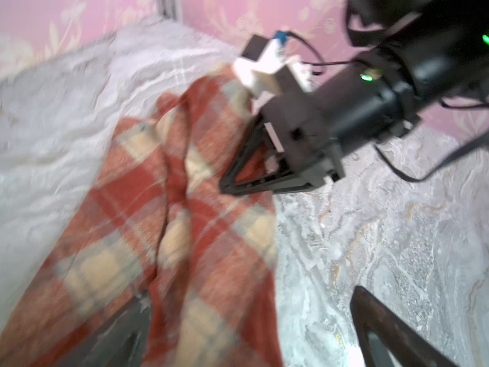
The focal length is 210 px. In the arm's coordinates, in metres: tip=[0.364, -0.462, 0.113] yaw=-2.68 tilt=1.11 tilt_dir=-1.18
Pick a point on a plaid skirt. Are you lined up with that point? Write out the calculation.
Plaid skirt: pixel (165, 196)
Going straight down, the gripper lands at: (235, 317)
Error right in the image ≈ -0.083 m
Error up in the image ≈ 0.104 m
Image right, in the arm's axes = (cos(yaw), sin(yaw)) = (cos(-2.68), sin(-2.68)) = (-0.895, -0.445)
Image up, in the arm's axes = (-sin(yaw), cos(yaw)) = (0.445, -0.895)
Move = error right * image right + error up * image up = -0.083 * (-0.895, -0.445) + 0.104 * (0.445, -0.895) = (0.121, -0.056) m
Goal = tip + move = (0.364, -0.462) + (0.121, -0.056) = (0.485, -0.518) m
Distance to move = sqrt(0.121^2 + (-0.056)^2) = 0.133 m
Lined up (within 0.02 m)? 0.133 >= 0.02, so no
